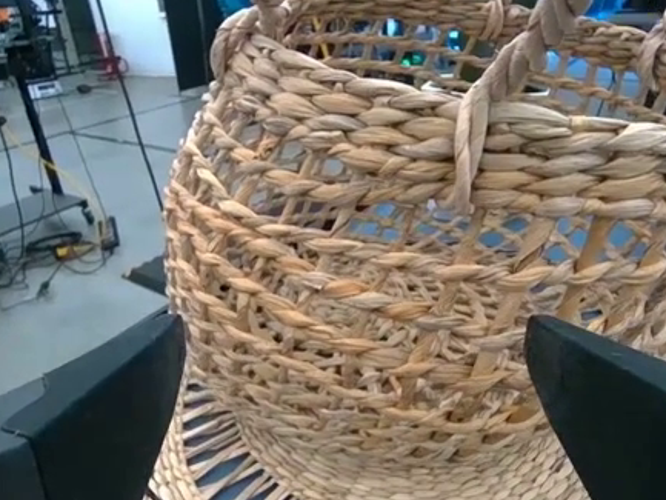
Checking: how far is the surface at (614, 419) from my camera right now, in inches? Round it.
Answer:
3 in
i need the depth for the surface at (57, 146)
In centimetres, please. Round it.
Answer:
399 cm
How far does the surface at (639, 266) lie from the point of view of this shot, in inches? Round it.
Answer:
7 in
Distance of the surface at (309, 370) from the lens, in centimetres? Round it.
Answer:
21 cm
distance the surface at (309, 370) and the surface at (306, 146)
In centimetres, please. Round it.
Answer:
9 cm
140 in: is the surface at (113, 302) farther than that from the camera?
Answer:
No
